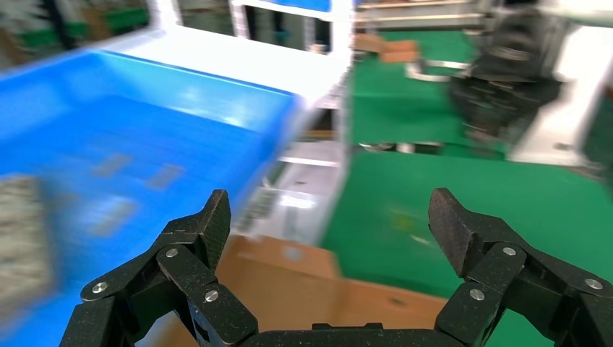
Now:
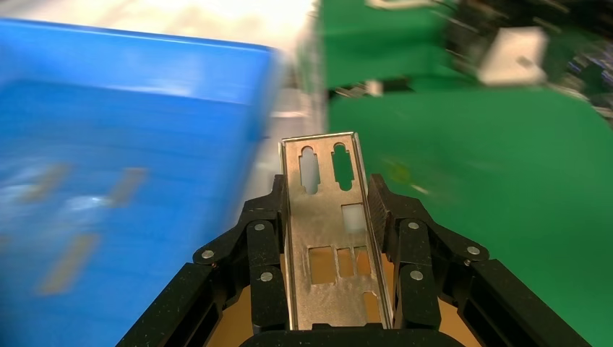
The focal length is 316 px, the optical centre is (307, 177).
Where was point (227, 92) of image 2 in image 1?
[258, 124]
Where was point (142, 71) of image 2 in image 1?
[199, 101]
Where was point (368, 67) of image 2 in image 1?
[398, 129]
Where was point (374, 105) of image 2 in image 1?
[392, 160]
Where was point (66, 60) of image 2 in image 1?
[147, 85]
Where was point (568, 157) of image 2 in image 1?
[571, 233]
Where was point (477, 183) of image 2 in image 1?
hidden
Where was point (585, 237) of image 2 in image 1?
hidden
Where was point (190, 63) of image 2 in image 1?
[235, 99]
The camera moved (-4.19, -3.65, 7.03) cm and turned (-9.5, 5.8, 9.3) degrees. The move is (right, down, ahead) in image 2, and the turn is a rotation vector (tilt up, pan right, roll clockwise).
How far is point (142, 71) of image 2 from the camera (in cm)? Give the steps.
In image 1: (199, 101)
Lens distortion: small
Without the rotation = (199, 101) rotated by (9.5, -5.8, -9.3) degrees = (138, 62)
Disparity in y = 62 − 71 = -9 px, too small to triangulate
Estimated depth ≈ 36.9 cm
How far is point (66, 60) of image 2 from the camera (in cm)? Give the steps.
In image 1: (147, 85)
Lens distortion: small
Without the rotation = (147, 85) rotated by (9.5, -5.8, -9.3) degrees = (74, 51)
Disparity in y = 51 − 60 = -9 px, too small to triangulate
Estimated depth ≈ 37.2 cm
